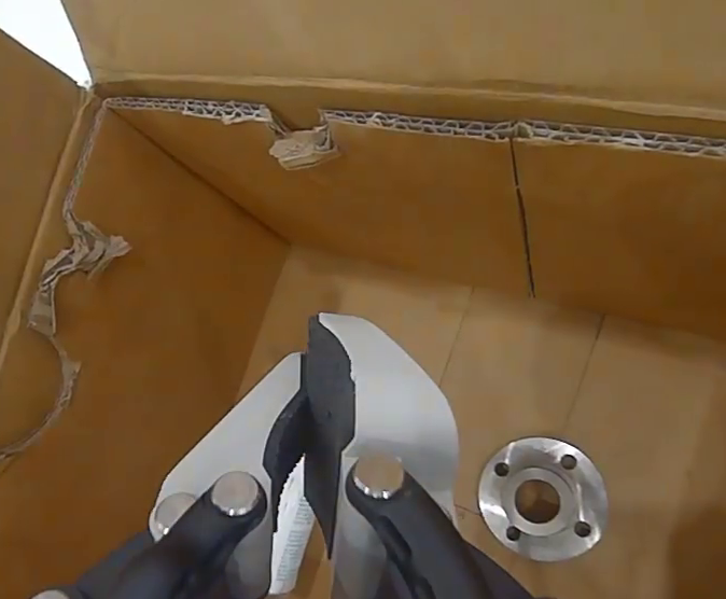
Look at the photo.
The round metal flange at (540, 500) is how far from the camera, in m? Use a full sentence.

The estimated depth of the round metal flange at (540, 500) from the camera is 0.239 m.

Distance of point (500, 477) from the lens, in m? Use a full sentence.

Point (500, 477) sits 0.247 m from the camera.

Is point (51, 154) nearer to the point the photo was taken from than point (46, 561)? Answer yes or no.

yes

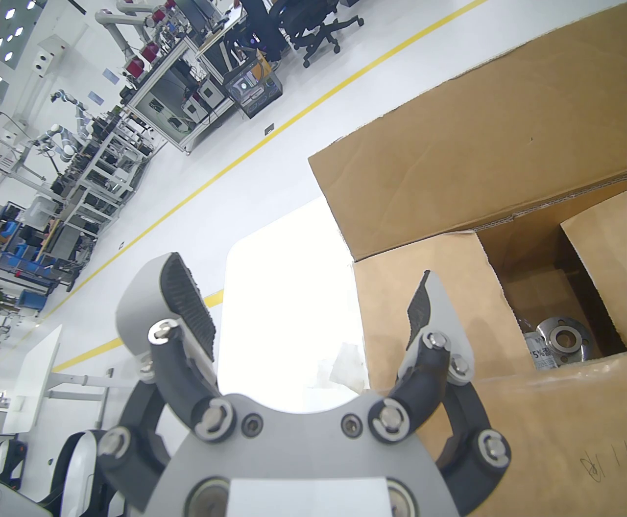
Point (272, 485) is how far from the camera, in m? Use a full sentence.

The estimated depth of point (272, 485) from the camera is 0.049 m.

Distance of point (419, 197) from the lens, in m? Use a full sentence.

Point (419, 197) sits 0.223 m from the camera.

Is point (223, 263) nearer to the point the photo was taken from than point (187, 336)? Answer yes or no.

no

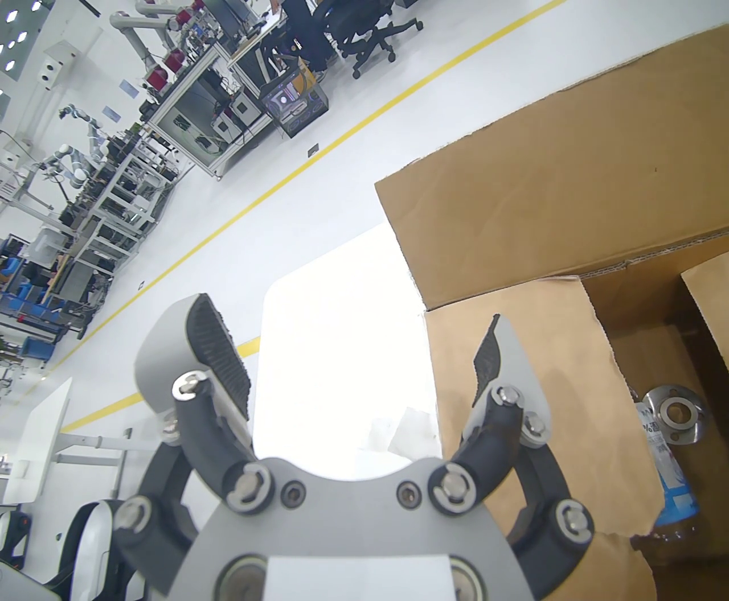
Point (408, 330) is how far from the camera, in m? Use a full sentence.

The estimated depth of point (408, 330) from the camera is 0.433 m.

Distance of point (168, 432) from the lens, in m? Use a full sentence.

Point (168, 432) sits 0.077 m from the camera.

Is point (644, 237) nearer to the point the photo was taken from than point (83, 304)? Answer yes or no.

yes

